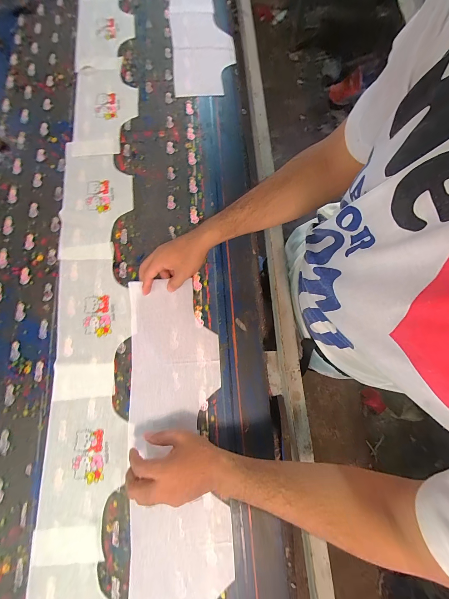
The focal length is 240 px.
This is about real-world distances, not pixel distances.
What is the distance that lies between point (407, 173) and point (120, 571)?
25.52 inches

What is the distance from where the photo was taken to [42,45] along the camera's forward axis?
27.34 inches

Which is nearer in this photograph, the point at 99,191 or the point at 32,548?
the point at 32,548

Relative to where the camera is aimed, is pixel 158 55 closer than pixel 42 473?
No

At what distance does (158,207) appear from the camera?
0.54 m

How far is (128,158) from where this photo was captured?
22.54 inches

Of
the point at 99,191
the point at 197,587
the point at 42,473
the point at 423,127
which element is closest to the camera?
the point at 423,127

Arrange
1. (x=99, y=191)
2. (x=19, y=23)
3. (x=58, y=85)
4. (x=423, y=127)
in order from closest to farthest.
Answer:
1. (x=423, y=127)
2. (x=99, y=191)
3. (x=58, y=85)
4. (x=19, y=23)

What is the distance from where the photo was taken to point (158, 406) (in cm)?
43.7

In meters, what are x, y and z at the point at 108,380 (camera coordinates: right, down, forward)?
(-0.218, 0.153, 0.453)

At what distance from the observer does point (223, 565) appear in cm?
38.8

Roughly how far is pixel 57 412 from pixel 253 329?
0.39 metres

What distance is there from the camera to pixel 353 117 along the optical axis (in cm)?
29.1

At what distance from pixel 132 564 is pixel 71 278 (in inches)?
20.20

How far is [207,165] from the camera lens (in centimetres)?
57.3

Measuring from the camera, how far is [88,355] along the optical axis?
1.516ft

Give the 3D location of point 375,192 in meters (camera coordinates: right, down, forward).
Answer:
(0.136, -0.096, 0.216)

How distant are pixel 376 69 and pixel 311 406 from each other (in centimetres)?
250.2

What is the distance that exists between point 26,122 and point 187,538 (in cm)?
97.6

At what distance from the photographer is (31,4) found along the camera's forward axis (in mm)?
733

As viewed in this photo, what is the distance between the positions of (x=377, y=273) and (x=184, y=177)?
0.48 m

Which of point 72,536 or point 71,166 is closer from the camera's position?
point 72,536

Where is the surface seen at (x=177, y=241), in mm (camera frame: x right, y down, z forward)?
(-83, -103, 427)
